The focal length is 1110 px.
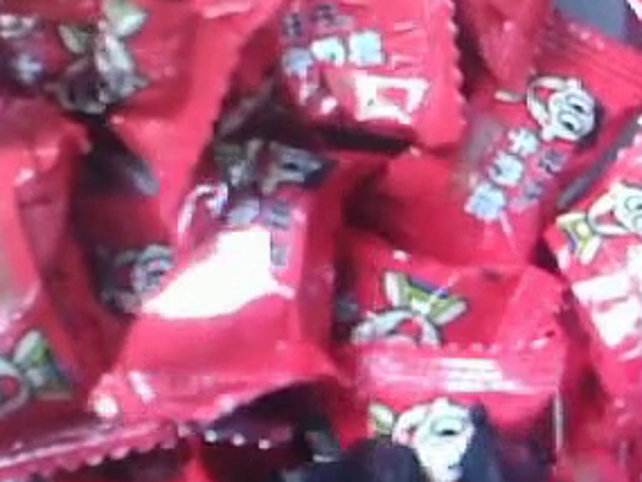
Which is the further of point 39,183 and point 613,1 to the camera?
point 613,1

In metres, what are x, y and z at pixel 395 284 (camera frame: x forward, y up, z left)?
(0.136, -0.005, -0.009)

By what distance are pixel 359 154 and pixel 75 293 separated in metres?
0.038

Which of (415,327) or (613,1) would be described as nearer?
(415,327)

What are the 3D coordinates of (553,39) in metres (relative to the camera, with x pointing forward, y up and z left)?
(0.154, 0.029, -0.033)

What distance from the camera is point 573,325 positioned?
0.436ft

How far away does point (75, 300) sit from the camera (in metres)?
0.133

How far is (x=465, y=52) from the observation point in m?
0.145

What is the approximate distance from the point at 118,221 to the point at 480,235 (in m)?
0.046

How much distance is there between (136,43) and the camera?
0.399 feet

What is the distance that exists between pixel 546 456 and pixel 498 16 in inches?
2.23

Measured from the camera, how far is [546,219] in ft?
0.463

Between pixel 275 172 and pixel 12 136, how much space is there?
0.030 m

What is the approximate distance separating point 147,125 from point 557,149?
2.07 inches

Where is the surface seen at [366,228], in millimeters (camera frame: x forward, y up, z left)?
(142, 2, -6)

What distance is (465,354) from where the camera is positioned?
132mm

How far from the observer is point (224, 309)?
4.90 inches

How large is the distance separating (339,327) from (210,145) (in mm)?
27

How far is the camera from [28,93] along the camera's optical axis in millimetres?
144

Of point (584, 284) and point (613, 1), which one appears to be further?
point (613, 1)

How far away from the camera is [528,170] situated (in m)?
0.141
